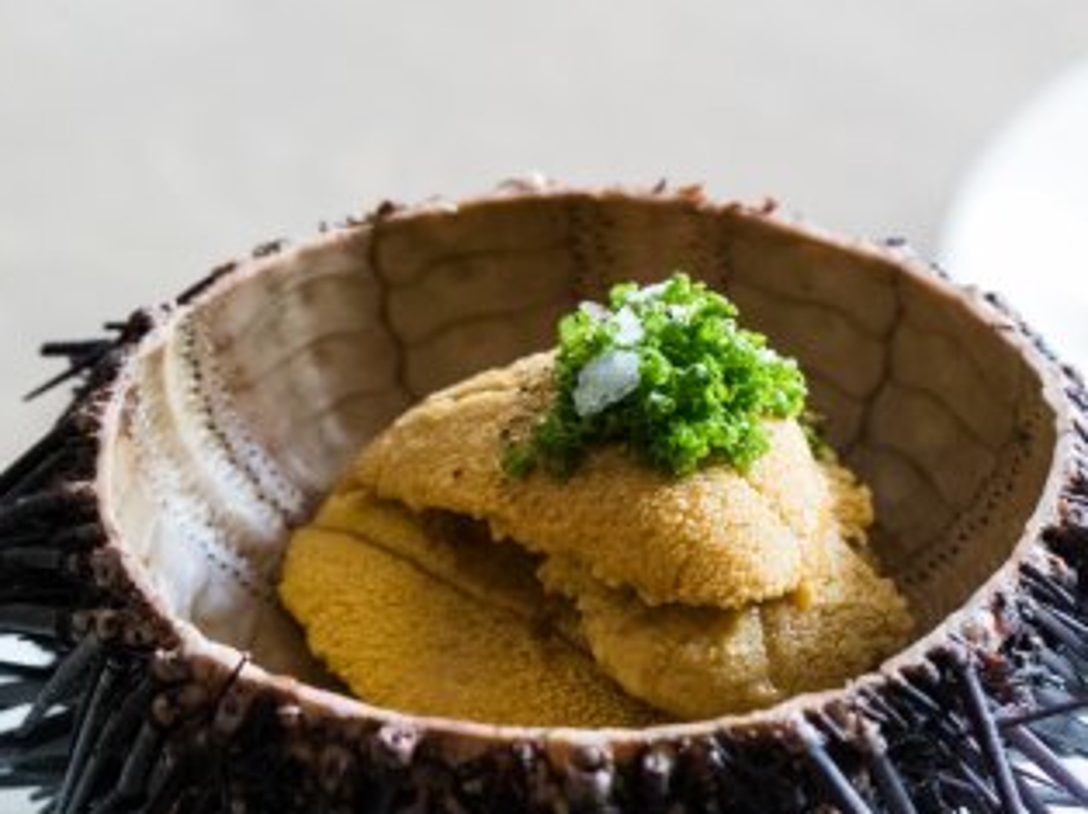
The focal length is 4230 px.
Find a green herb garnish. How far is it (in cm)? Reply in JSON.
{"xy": [660, 382], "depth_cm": 36.9}
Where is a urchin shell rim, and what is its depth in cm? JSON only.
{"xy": [656, 736], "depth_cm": 33.6}
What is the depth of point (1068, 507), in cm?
36.4
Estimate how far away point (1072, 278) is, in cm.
59.7
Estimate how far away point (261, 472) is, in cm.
40.2
